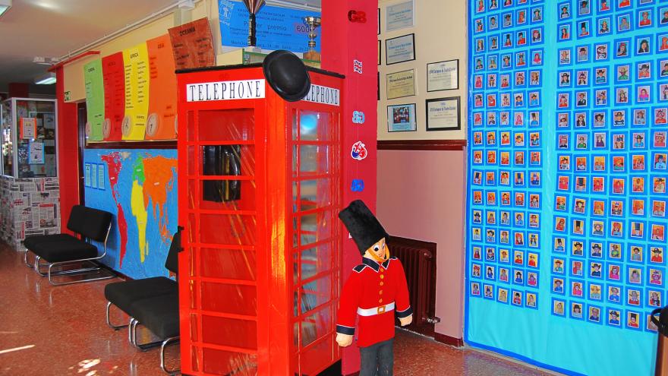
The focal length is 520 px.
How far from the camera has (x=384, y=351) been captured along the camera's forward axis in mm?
2805

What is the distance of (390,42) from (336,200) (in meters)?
1.70

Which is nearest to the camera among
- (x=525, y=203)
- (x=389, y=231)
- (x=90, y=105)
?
(x=525, y=203)

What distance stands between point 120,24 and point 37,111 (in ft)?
10.9

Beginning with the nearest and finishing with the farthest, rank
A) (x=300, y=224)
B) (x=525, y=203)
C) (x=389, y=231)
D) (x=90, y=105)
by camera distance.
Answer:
(x=300, y=224) < (x=525, y=203) < (x=389, y=231) < (x=90, y=105)

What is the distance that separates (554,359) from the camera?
3.38 metres

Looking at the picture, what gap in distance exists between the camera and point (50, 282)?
5.89 metres

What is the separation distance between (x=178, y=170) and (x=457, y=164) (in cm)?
196

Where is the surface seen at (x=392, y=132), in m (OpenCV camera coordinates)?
(0.48, -0.46, 4.29)

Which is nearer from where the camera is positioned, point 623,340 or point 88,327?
point 623,340

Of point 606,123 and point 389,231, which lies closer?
point 606,123

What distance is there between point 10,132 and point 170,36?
498 cm

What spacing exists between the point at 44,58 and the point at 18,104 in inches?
34.1

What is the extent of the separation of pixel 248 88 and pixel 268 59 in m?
0.23

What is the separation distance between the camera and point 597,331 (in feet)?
10.5

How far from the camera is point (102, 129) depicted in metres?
6.25

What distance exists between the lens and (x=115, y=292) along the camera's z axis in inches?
167

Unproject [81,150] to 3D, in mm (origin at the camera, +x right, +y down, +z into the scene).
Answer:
(-3764, -566, 7738)

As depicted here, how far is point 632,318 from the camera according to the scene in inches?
120

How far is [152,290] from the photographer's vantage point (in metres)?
4.23

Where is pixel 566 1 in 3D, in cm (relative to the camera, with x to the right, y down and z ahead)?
(145, -116, 323)

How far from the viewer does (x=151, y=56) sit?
5156 millimetres

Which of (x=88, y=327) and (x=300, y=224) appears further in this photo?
(x=88, y=327)
